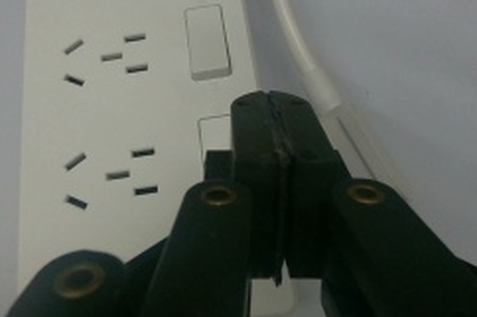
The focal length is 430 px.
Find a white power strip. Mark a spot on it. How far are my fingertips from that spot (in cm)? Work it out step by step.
Where the fingertips would meet: pixel (263, 126), depth ≈ 11.2 cm
White power strip: pixel (138, 58), depth ≈ 15.7 cm
Ahead = object depth - fingertip depth = 15.7 - 11.2 = 4.5 cm
Right of the fingertips ≈ -4.2 cm
Down from the fingertips ≈ -2.2 cm
Straight-line distance = sqrt(ahead^2 + right^2 + down^2) = sqrt(4.5^2 + (-4.2)^2 + (-2.2)^2) = 6.5 cm
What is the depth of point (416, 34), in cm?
17.8
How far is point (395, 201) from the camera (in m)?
0.068
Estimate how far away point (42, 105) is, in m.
0.154
